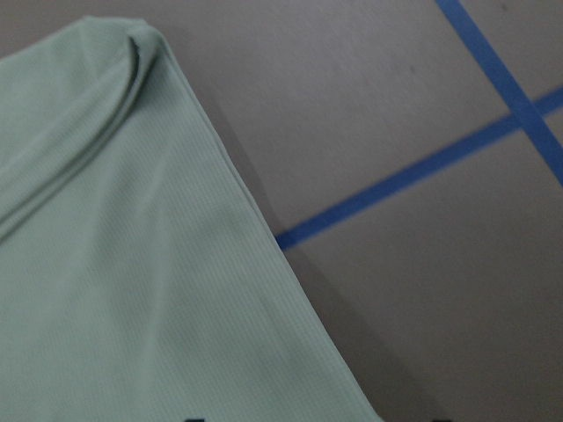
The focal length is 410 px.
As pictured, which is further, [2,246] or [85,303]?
[2,246]

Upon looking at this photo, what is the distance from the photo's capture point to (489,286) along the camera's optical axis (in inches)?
7.63

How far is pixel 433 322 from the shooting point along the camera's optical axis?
0.198 meters

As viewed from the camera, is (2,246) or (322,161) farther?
(2,246)

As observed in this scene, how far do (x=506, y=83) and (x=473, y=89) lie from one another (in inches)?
0.60

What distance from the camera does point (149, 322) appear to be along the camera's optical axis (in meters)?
0.234

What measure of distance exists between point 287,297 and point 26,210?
0.191m

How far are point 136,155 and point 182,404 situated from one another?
0.150 metres

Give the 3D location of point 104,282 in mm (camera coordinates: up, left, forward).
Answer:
(-44, 108, 247)

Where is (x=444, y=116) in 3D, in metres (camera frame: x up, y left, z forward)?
(0.048, -0.084, 0.211)

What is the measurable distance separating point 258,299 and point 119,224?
0.100 meters

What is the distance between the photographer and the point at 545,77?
200 mm

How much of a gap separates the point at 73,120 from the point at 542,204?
28.2 centimetres

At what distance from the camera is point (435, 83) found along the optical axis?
215 millimetres

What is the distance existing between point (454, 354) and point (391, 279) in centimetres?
4.5

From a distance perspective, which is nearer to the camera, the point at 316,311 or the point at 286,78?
the point at 316,311

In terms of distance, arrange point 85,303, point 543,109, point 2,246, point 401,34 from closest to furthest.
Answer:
point 543,109, point 401,34, point 85,303, point 2,246

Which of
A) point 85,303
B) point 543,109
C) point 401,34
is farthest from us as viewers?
point 85,303

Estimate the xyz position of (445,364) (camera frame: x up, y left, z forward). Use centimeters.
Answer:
(-7.4, -7.8, 19.4)

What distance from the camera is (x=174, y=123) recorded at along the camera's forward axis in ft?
0.827

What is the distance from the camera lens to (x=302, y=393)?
205 mm

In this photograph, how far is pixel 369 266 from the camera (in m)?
0.210

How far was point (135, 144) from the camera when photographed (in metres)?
0.258
